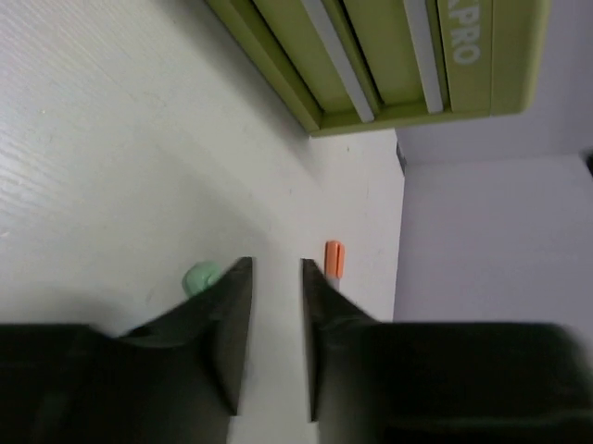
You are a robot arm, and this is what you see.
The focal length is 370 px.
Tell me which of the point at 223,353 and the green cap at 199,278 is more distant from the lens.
the green cap at 199,278
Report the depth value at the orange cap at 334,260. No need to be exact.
roughly 437 millimetres
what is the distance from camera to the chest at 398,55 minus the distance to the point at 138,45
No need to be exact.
roughly 85 millimetres
